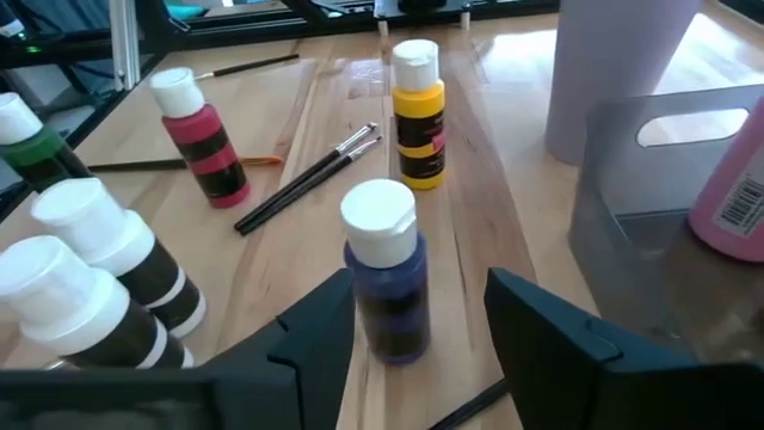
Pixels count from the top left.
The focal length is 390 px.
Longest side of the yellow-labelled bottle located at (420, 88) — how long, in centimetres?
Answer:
About 9.9cm, I think.
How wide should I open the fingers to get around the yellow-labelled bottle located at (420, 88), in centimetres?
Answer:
The yellow-labelled bottle located at (420, 88): about 3.0cm.
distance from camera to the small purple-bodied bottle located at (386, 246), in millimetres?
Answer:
134mm, roughly.
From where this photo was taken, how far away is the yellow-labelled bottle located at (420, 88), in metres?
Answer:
Somewhere near 0.231m.
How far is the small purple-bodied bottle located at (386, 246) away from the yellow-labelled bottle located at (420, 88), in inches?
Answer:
About 5.2in, straight-line.
